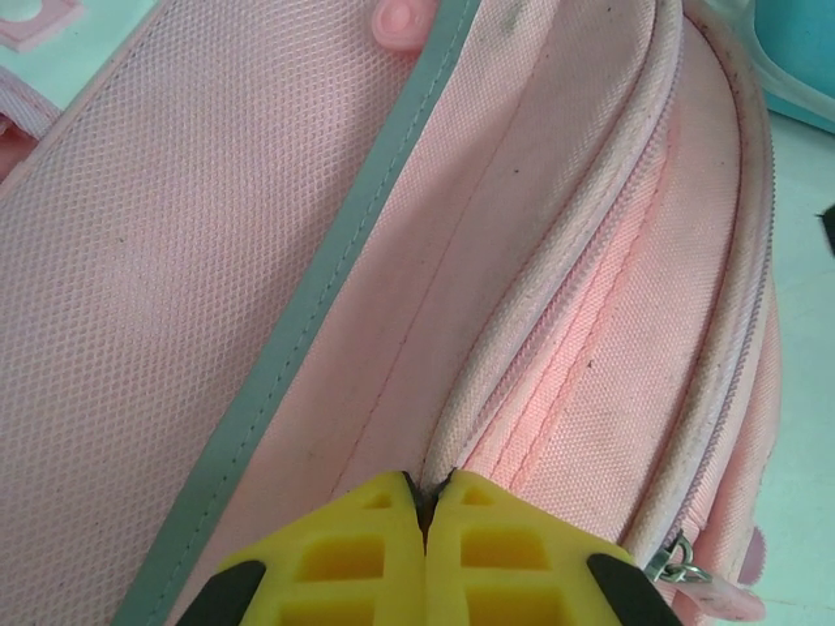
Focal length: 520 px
**Question:** Which way to the grey-green strip @ <287, 344> from the tool tip, left or right?
**Answer:** Left

**Question:** Based on the wrist camera, what up or down move of the end effector aligns it with the grey-green strip @ <287, 344>?
**Answer:** 1.3 centimetres up

**Question:** remaining end effector advance to the grey-green strip @ <287, 344>?
**Answer:** Around 3.6 centimetres

